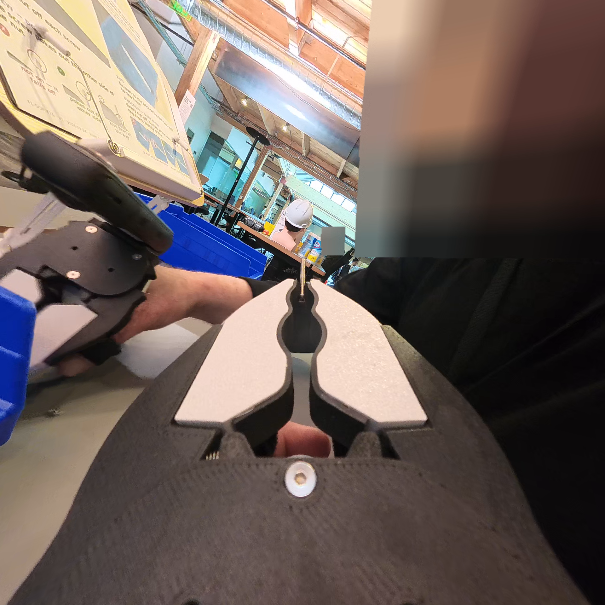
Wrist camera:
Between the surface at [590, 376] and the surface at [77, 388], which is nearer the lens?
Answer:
the surface at [590, 376]
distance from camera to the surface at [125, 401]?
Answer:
22.1 cm
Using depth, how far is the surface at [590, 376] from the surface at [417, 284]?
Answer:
19.8 cm
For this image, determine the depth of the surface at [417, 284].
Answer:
35.6 cm
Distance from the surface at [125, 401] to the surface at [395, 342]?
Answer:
24.0 cm
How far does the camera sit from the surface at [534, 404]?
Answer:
20.0 cm
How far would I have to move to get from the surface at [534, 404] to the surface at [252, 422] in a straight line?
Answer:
24.3 cm
